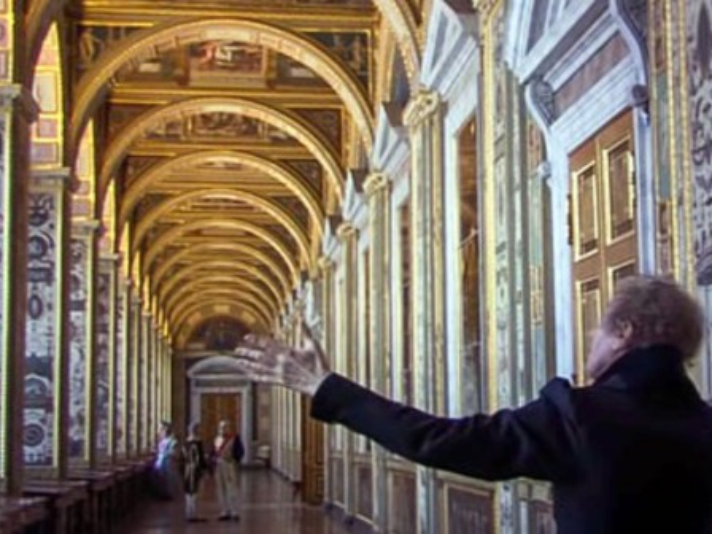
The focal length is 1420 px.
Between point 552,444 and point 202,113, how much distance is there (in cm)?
2133

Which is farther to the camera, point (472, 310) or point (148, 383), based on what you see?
point (148, 383)

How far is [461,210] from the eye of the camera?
11192mm

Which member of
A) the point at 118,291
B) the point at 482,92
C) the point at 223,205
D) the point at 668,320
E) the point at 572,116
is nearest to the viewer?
the point at 668,320

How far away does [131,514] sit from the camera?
2457 cm

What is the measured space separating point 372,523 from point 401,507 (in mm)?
2355

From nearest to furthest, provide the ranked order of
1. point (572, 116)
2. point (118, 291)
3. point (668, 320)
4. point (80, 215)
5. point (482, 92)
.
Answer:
point (668, 320), point (572, 116), point (482, 92), point (80, 215), point (118, 291)

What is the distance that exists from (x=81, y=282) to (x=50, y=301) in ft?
14.1

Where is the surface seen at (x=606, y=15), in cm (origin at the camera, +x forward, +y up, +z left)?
(685, 122, -121)

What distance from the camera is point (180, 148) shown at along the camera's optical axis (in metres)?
24.9

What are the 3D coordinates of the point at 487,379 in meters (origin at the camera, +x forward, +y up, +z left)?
(9.81, -0.77, -0.91)

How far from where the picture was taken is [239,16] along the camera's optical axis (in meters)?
17.2

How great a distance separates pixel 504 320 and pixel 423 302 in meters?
3.70

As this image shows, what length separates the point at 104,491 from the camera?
62.4ft

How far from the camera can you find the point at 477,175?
10409mm

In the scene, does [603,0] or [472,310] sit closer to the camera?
[603,0]

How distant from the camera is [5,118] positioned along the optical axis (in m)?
11.8

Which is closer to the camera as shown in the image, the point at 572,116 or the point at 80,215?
the point at 572,116

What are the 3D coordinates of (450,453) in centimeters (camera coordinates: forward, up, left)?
(247, -33, -16)

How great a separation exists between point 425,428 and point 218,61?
62.0ft

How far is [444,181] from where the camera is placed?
12.1 meters

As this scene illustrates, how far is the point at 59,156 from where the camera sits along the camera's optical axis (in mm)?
15667

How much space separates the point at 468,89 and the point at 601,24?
3929mm
